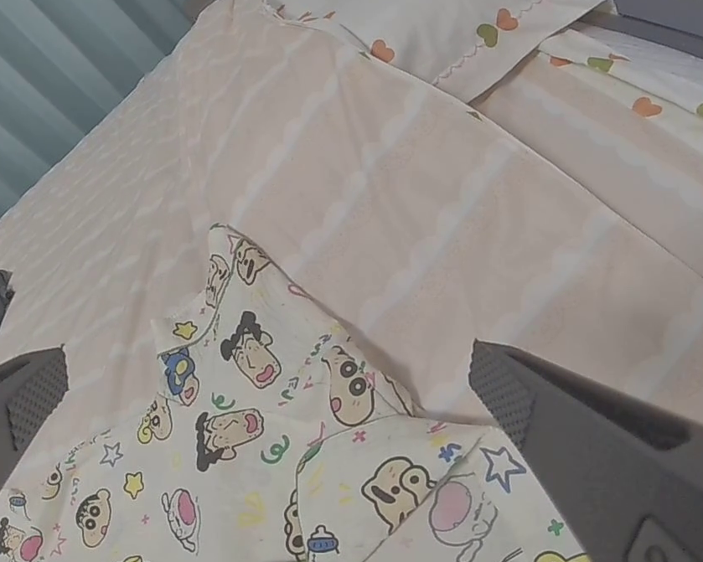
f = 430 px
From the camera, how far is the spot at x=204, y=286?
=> 42.7cm.
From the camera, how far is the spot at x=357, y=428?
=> 28.1cm.
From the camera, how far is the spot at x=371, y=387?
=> 28.3cm.
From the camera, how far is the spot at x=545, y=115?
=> 34.6cm.
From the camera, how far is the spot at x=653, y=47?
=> 30.5cm.
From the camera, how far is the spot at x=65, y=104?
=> 120.9cm.
